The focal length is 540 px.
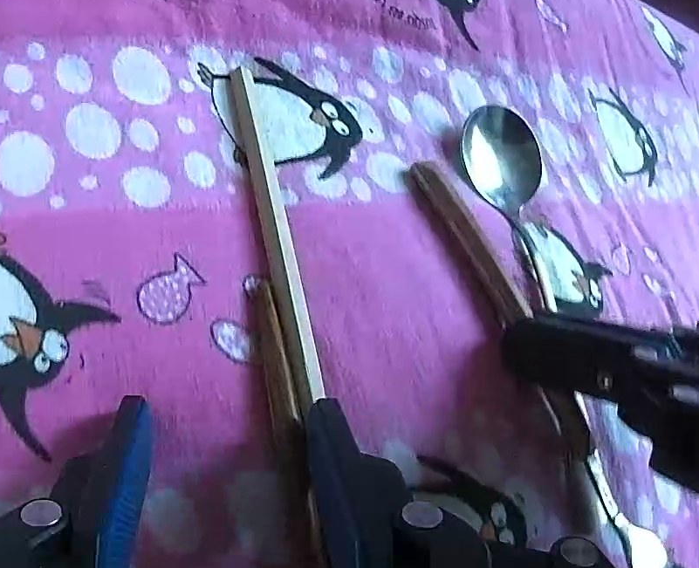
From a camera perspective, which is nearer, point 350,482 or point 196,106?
point 350,482

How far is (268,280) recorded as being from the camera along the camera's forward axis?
14.8 cm

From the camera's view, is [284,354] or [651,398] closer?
[651,398]

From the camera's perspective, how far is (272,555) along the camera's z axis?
0.378 ft

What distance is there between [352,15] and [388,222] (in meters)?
0.088

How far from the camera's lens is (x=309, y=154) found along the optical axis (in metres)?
0.175

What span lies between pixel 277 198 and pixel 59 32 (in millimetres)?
96

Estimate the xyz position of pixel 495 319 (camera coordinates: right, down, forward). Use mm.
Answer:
(49, 11, 173)

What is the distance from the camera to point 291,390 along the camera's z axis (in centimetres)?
13.4

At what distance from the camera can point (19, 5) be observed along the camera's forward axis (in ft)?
0.457

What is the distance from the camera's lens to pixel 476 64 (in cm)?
22.0

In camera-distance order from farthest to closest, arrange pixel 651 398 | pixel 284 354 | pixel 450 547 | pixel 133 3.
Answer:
pixel 133 3 → pixel 284 354 → pixel 651 398 → pixel 450 547

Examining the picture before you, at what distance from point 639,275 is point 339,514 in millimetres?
197

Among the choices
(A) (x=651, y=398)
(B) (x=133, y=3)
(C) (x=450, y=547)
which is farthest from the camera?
(B) (x=133, y=3)

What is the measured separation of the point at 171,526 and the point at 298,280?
7.3 cm

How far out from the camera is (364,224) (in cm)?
17.0

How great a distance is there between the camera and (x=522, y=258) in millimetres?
192

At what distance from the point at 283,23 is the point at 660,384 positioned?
0.558 feet

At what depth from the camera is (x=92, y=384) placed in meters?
0.117

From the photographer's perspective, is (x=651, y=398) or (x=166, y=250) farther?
(x=166, y=250)

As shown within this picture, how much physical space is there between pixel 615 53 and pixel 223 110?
22.9 centimetres

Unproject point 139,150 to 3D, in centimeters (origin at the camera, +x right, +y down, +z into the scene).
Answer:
(-6.3, -4.1, 15.1)

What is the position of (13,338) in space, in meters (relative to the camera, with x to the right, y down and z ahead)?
(-0.082, 0.014, 0.113)
